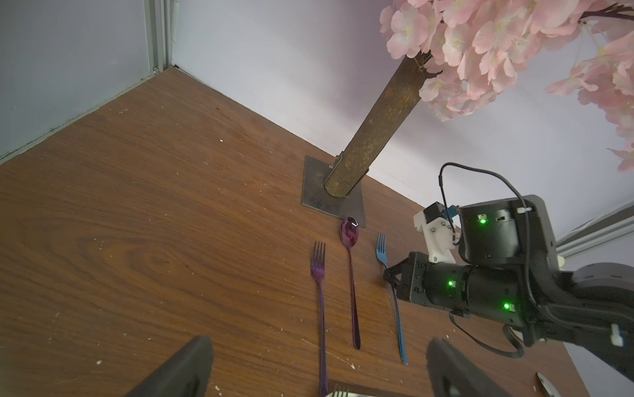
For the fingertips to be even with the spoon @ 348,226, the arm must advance 0.321 m.
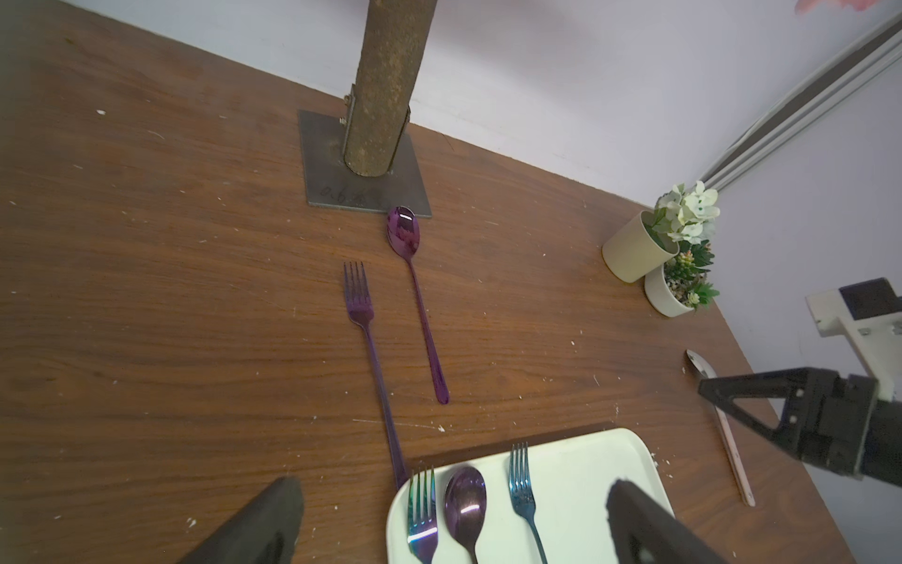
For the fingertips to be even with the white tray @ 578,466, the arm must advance 0.177 m.
